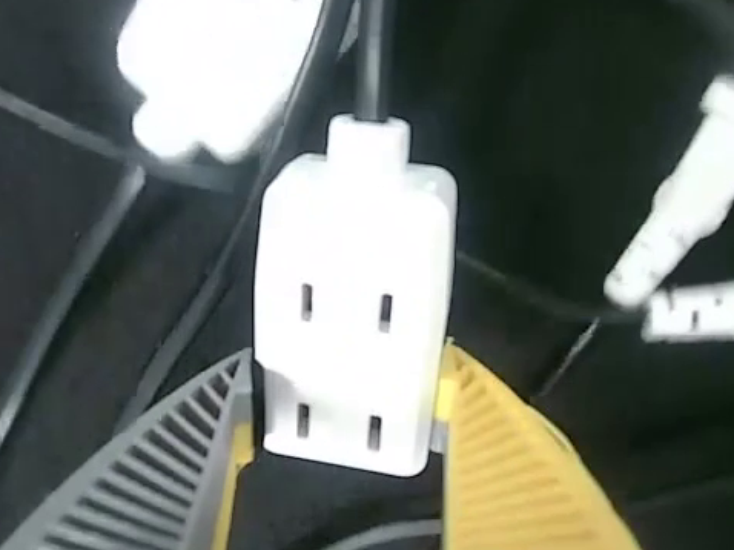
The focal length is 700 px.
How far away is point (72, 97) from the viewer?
13.5 centimetres

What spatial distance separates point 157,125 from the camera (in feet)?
0.391

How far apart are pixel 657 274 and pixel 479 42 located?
0.052 meters

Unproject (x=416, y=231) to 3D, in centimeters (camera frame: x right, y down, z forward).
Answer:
(0.7, -0.6, 10.2)

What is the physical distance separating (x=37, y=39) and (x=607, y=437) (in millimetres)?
136

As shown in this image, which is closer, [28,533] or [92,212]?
[28,533]

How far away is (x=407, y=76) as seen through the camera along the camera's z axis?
5.10 inches

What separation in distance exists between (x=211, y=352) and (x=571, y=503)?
3.18 inches

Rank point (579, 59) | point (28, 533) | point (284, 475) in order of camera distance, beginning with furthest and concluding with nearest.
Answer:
1. point (284, 475)
2. point (579, 59)
3. point (28, 533)

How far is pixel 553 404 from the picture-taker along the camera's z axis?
5.52 inches

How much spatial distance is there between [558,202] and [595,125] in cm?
1.5

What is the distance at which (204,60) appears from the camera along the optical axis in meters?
0.113

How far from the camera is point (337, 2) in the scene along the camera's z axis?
10.9 centimetres

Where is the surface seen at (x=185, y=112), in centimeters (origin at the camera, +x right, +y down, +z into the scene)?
(-3.1, -2.8, 11.7)

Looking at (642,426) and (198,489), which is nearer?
(198,489)

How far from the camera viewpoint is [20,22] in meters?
0.132

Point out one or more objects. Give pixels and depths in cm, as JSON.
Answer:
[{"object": "white outlet block", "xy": [358, 289], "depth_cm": 10.7}]

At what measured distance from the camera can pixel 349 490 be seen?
14.7 centimetres
